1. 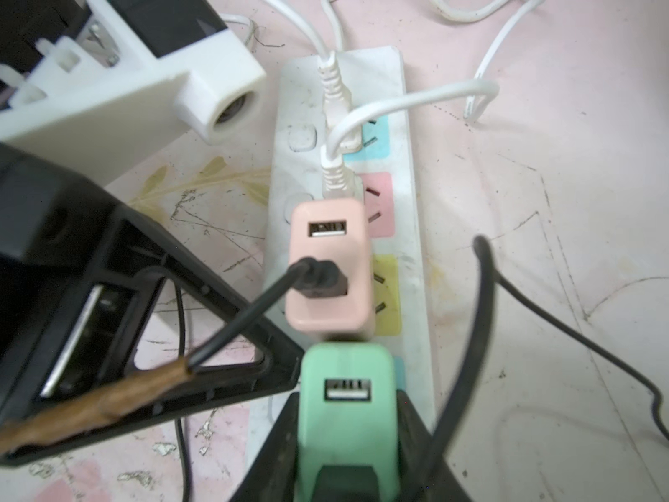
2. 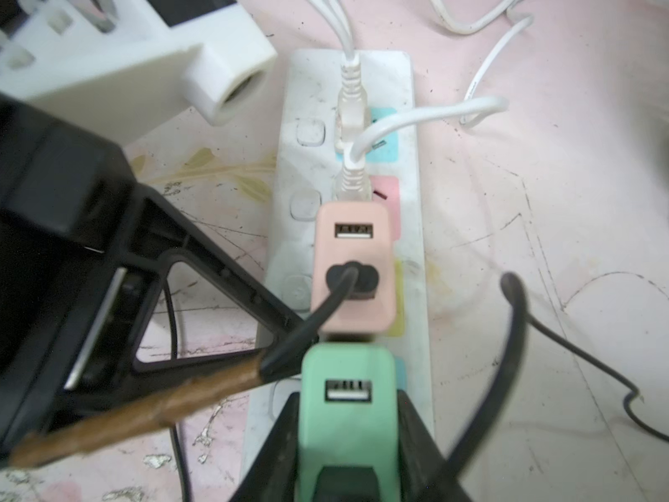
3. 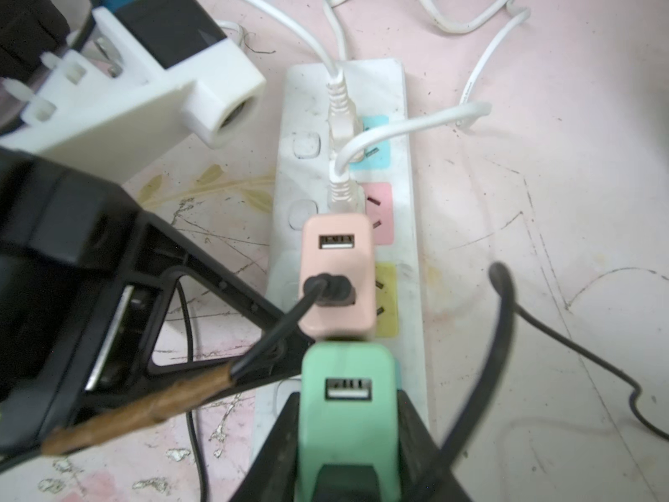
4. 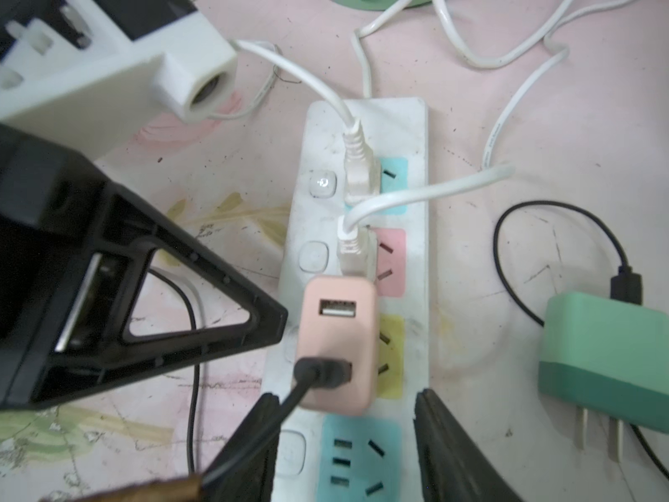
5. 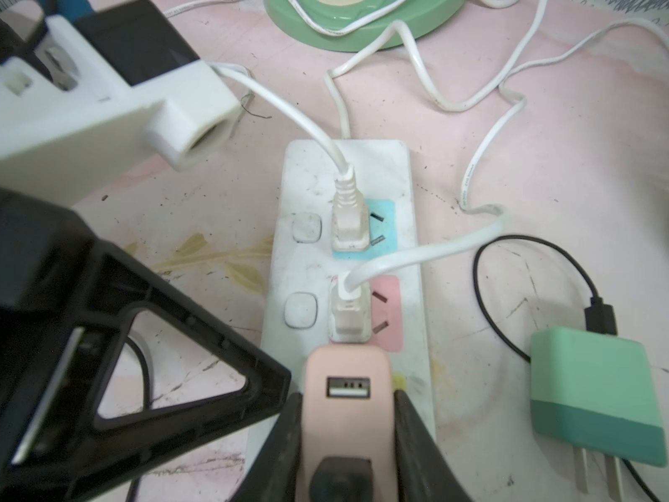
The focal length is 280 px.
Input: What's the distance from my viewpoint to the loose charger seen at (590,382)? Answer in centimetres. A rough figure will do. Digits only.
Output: 12
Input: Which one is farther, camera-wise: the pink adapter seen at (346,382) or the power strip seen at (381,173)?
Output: power strip
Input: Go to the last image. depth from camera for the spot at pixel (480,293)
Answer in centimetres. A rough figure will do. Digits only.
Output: 16
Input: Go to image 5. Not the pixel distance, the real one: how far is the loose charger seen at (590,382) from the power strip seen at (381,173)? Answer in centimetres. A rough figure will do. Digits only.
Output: 14
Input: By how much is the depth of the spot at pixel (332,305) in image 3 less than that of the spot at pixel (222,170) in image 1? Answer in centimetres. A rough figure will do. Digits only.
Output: 11
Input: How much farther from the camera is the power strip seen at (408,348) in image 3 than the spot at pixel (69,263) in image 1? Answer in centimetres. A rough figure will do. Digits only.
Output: 5
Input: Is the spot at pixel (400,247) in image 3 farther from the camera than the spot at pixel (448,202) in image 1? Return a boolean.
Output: false
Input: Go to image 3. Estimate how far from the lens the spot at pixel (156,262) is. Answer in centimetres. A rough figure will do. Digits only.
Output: 10
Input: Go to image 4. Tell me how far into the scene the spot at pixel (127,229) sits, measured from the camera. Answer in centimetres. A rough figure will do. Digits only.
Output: 10
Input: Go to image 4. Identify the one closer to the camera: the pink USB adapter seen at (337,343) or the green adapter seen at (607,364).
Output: pink USB adapter
